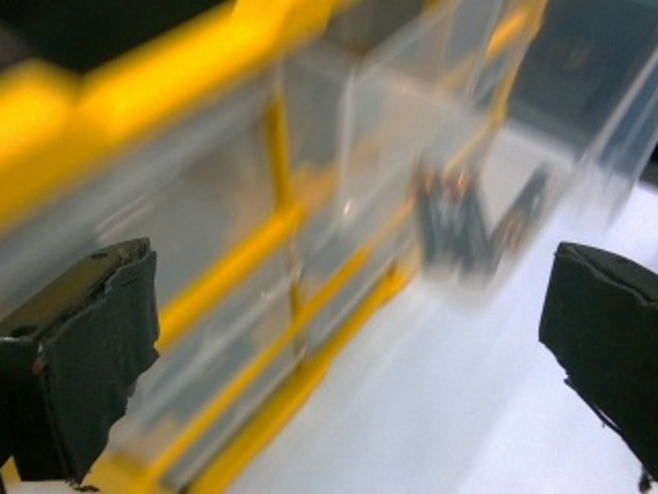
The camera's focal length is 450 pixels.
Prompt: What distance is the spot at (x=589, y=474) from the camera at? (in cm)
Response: 33.6

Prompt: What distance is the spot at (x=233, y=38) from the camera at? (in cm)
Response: 11.8

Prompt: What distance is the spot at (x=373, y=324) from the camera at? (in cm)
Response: 40.5

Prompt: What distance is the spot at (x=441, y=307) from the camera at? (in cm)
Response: 41.6

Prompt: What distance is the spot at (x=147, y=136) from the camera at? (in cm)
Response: 10.7

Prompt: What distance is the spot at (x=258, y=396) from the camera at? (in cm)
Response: 27.0

